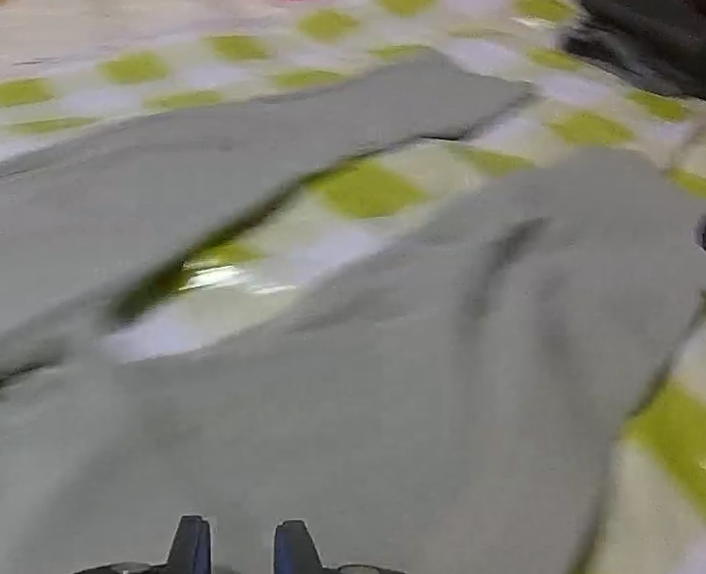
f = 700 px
Input: Can you tell how far the spot at 543,215 is from the camera? Roughly is fine.
Output: 38cm
Input: Is the distance from the camera to the spot at 116,70 greater than the distance to the spot at 208,155?
Output: yep
Input: What depth does the camera see the spot at 193,8 at? Roughly is fine.
Output: 74cm
